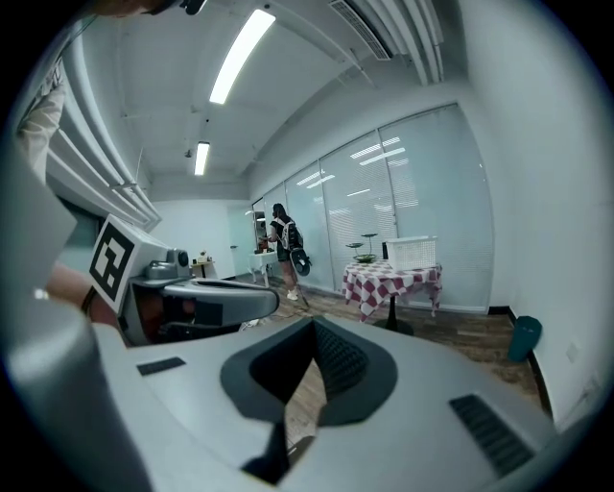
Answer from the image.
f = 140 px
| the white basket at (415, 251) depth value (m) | 0.9 |
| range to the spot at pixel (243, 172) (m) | 4.2 |
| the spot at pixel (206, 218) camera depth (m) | 3.6 |
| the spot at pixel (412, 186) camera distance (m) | 1.4 |
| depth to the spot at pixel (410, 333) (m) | 1.1 |
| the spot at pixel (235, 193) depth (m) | 4.2 |
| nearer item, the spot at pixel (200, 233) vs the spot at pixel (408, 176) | spot at pixel (408, 176) |
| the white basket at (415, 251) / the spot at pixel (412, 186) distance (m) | 1.0 |
